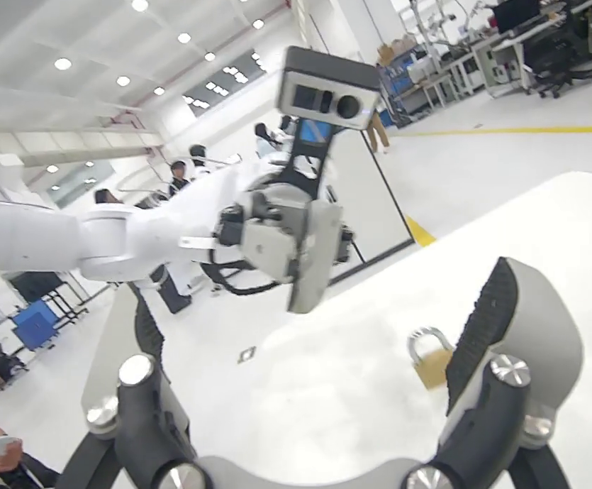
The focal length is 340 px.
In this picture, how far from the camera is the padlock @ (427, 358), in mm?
It's about 318 millimetres away.
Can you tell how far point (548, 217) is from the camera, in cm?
The camera is 45.7 centimetres from point (548, 217).
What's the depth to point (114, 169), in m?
I'd say 5.644 metres.
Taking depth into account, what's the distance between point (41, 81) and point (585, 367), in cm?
Roughly 563.2 centimetres in a straight line.
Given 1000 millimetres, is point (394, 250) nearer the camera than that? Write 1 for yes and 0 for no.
0
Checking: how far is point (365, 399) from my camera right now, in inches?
14.2 inches, roughly.
